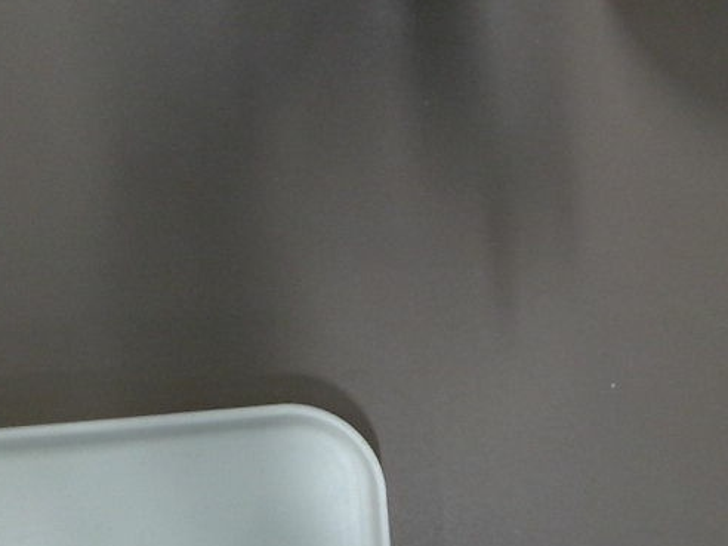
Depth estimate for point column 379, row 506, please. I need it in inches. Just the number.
10.1
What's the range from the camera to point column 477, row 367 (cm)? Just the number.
25.5
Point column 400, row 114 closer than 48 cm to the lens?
Yes.
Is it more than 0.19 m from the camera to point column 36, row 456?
Yes.
